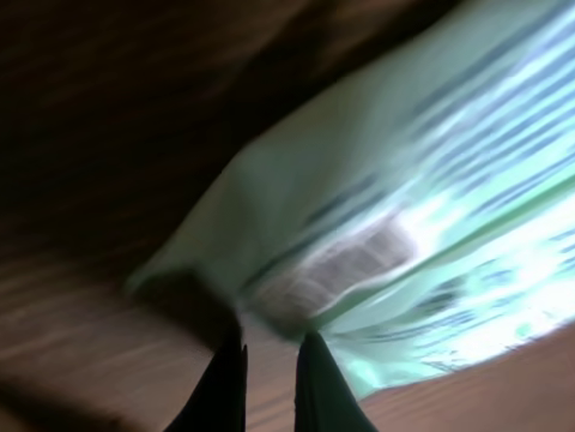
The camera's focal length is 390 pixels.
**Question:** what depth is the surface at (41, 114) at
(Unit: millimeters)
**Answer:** Approximately 51 mm

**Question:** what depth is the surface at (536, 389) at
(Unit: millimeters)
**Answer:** Approximately 172 mm

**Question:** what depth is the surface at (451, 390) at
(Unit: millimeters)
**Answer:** Approximately 148 mm

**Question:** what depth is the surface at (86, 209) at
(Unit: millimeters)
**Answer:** Approximately 61 mm

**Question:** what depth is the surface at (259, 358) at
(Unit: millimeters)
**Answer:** Approximately 100 mm

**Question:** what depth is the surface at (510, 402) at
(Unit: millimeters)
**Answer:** Approximately 174 mm

